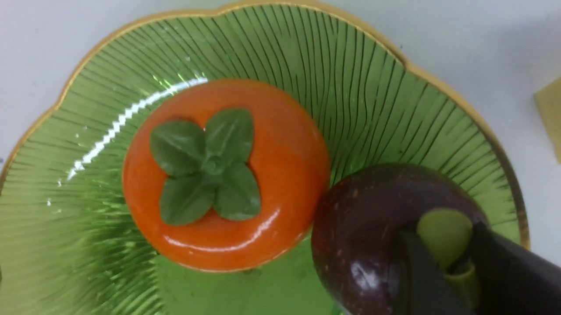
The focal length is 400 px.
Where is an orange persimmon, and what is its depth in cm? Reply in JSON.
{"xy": [215, 244], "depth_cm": 14.8}
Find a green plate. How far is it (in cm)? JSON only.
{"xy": [84, 268], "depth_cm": 22.1}
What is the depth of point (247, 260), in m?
0.152
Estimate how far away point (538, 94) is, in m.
0.173
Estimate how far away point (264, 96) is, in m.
0.150
